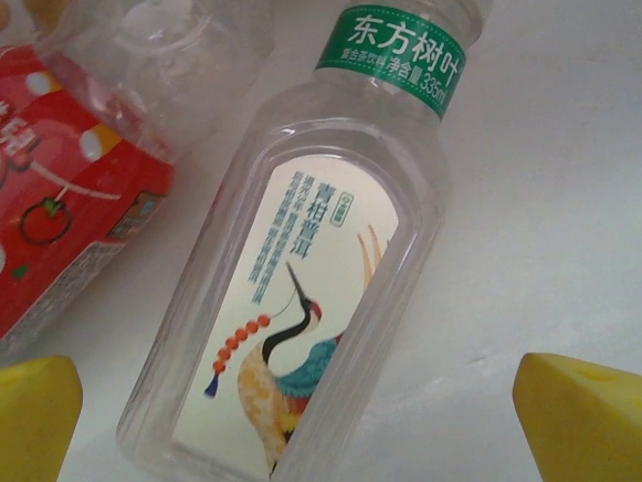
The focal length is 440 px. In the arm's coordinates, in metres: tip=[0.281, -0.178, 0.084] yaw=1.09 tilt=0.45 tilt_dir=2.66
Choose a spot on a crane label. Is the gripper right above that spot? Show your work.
Crane label: pixel (322, 283)
Where the gripper would land: (296, 364)
Offset right in the picture: about 0.006 m
Offset up in the picture: about 0.019 m
Picture right, in the arm's axes = (cos(yaw), sin(yaw)) = (cos(1.09), sin(1.09)) = (0.462, 0.887)
Picture up, in the arm's axes = (-sin(yaw), cos(yaw)) = (-0.887, 0.462)
Move = offset right * picture right + offset up * picture up = 0.006 * (0.462, 0.887) + 0.019 * (-0.887, 0.462) = (-0.014, 0.014) m
Target = tip + move = (0.281, -0.178) + (-0.014, 0.014) = (0.267, -0.164) m
Length of the move = sqrt((-0.014)^2 + 0.014^2) = 0.01980 m
Lined up (within 0.02 m)? 0.01980 < 0.02, so yes
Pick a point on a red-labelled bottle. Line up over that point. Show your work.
Red-labelled bottle: pixel (23, 228)
Where the gripper would land: (296, 364)
Offset right in the picture: about -0.066 m
Offset up in the picture: about 0.033 m
Picture right, in the arm's axes = (cos(yaw), sin(yaw)) = (cos(1.09), sin(1.09)) = (0.462, 0.887)
Picture up, in the arm's axes = (-sin(yaw), cos(yaw)) = (-0.887, 0.462)
Move = offset right * picture right + offset up * picture up = -0.066 * (0.462, 0.887) + 0.033 * (-0.887, 0.462) = (-0.060, -0.043) m
Target = tip + move = (0.281, -0.178) + (-0.060, -0.043) = (0.221, -0.221) m
Length of the move = sqrt((-0.060)^2 + (-0.043)^2) = 0.074 m
Lined up to begin with (within 0.02 m)? 0.074 >= 0.02, so no
